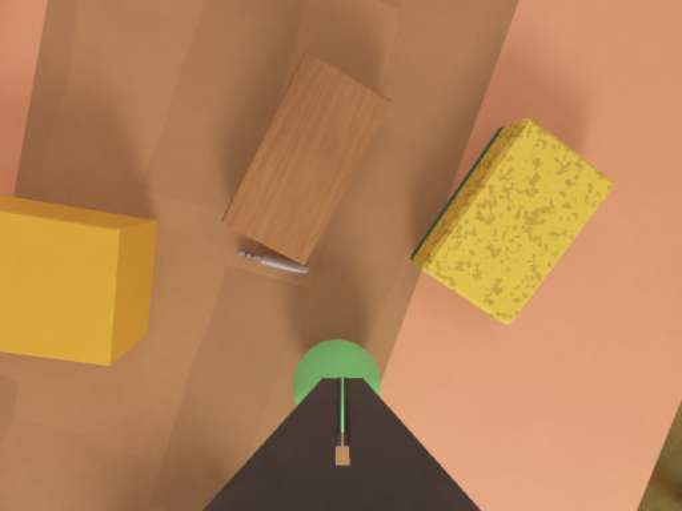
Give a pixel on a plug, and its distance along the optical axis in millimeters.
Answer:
(276, 262), 207 millimeters

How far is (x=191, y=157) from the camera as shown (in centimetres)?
20.1

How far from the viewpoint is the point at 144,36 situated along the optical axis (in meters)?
0.19

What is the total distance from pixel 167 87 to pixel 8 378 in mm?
191

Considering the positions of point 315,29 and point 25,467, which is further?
point 25,467

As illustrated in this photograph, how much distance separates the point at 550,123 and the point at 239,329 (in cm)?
21.1

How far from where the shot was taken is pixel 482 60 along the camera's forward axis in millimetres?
200

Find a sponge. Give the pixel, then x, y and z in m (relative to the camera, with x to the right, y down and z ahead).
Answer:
[512,218], at (0.085, -0.018, 0.186)

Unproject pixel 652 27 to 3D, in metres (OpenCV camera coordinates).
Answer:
(0.167, -0.122, 0.201)

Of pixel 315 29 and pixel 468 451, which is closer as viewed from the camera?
pixel 315 29

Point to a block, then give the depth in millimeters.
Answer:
(305,159), 179 millimeters

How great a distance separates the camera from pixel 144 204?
204 mm

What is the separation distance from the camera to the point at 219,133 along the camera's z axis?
0.20 m

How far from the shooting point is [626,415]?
24.4 cm

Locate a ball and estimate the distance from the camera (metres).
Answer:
(335, 365), 0.185 metres

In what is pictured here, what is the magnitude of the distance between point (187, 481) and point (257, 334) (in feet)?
0.35

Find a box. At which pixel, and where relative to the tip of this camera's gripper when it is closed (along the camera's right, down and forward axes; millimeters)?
(73, 281), offset (-121, -36, 27)

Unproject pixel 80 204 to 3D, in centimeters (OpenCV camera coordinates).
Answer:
(-14.0, -2.8, 20.2)

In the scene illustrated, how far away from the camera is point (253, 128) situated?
7.86 inches

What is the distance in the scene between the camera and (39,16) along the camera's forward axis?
0.608 ft

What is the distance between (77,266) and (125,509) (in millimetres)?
171
